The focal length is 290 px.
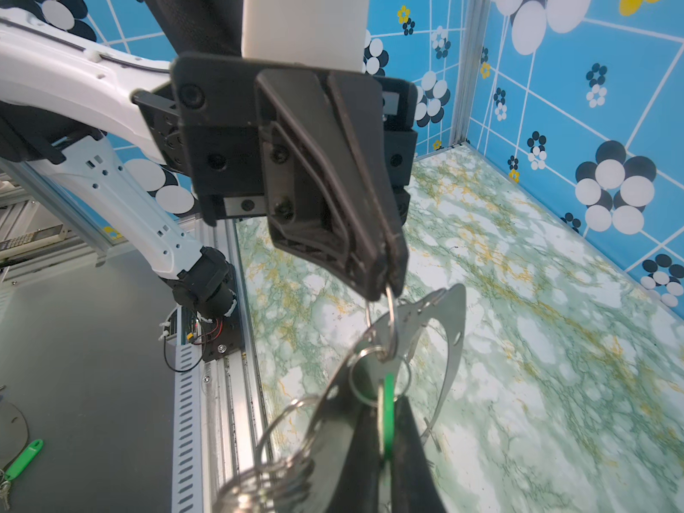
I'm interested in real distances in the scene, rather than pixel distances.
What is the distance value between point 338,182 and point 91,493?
23.95 inches

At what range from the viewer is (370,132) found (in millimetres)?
98

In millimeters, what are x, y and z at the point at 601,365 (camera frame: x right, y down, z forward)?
(426, 169, 423)

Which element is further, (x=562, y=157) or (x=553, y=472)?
(x=562, y=157)

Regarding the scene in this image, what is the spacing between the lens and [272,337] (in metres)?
0.560

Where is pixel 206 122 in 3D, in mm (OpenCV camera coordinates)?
(-48, -46, 110)

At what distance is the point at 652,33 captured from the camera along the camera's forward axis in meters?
0.385

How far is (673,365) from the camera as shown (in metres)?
0.400

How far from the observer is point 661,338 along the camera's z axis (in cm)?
42.6

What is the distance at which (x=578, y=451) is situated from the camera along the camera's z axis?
1.205 ft

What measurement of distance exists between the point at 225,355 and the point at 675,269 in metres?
0.835

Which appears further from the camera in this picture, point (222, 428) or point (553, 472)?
point (222, 428)

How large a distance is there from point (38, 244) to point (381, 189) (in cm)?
104.1

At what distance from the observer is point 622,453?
355mm

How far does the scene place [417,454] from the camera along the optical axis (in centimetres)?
6.8

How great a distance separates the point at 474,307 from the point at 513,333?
0.250 ft

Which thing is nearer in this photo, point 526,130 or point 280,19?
point 280,19

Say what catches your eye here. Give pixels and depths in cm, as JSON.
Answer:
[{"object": "key", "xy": [389, 408], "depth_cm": 8.1}]
